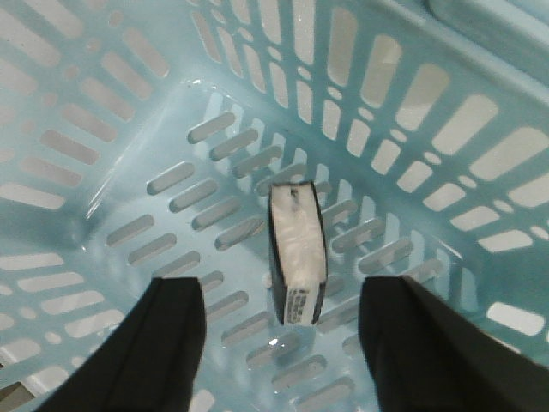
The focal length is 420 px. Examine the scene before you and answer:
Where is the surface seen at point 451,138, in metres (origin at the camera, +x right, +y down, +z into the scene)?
(0.075, -0.024, 0.177)

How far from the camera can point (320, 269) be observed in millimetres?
158

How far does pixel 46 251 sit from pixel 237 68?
17.3cm

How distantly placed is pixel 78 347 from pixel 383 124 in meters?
0.192

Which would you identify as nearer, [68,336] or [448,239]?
[68,336]

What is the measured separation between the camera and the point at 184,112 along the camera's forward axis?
315 millimetres

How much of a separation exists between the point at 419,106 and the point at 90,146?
0.208 m

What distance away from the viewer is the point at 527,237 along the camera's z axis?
20.4cm

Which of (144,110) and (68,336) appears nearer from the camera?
(68,336)

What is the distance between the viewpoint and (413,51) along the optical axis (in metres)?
0.146

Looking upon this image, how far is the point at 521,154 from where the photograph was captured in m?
0.155

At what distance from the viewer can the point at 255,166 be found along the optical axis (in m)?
0.302

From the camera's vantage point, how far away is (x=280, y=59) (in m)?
0.223

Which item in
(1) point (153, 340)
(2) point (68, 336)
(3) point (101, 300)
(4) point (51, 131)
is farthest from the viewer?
(3) point (101, 300)

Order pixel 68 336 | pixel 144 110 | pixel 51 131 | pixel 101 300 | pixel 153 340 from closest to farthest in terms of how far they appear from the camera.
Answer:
pixel 153 340
pixel 68 336
pixel 51 131
pixel 101 300
pixel 144 110

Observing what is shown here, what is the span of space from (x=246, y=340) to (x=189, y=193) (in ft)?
0.357

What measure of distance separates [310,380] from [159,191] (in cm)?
16.4

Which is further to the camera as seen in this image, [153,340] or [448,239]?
[448,239]

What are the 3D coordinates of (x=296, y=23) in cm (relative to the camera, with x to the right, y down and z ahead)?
(1.0, -7.4, 18.2)

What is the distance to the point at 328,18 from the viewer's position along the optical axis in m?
0.163

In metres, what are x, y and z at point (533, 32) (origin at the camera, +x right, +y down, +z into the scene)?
(0.070, -0.044, 0.113)

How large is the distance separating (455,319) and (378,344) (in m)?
0.018

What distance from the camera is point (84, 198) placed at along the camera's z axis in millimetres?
301
